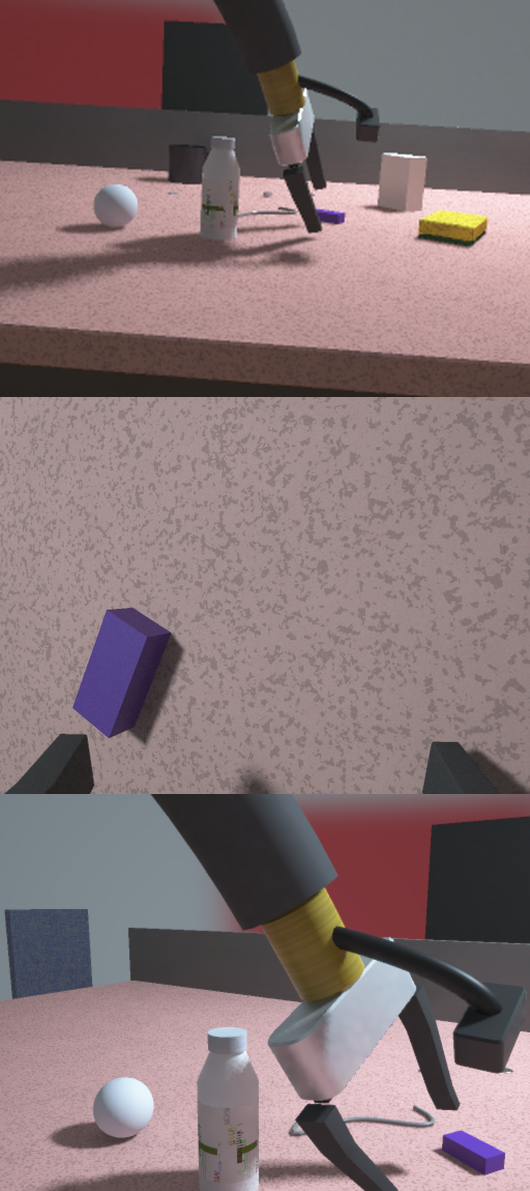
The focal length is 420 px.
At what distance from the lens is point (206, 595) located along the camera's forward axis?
16.7 centimetres

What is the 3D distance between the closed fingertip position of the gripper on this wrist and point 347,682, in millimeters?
42

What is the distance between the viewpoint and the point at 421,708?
0.134 m

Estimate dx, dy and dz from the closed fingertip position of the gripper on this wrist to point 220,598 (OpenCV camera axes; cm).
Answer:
(-1.6, -4.9, 4.1)

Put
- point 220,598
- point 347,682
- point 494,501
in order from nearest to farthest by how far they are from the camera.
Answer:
point 494,501 → point 347,682 → point 220,598

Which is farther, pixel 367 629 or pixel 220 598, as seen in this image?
pixel 220 598

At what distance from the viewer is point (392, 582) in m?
0.136

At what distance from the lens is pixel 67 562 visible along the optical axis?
0.200m

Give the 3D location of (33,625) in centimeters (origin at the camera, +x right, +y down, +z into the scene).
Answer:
(-11.7, 1.5, 21.1)

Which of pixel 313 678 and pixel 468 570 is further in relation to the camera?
pixel 313 678

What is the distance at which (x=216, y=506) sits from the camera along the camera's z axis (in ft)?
0.537

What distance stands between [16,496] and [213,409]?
0.120 m

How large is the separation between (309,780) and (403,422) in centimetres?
12.7

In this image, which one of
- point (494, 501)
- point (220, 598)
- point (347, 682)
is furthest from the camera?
point (220, 598)

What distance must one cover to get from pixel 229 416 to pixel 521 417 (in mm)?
98

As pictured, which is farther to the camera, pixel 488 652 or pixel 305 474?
pixel 305 474

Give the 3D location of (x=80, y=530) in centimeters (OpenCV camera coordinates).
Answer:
(-8.7, -3.0, 19.5)

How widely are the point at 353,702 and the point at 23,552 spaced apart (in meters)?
0.179

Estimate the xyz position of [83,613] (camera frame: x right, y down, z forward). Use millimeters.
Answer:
(-86, 8, 196)

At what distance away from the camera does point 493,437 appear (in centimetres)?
12.3

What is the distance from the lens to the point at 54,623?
0.671 feet

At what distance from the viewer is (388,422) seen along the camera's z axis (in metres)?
0.135

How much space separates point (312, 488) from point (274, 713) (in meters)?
0.083

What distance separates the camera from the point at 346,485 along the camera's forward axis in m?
0.142

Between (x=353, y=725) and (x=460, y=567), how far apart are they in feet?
0.205
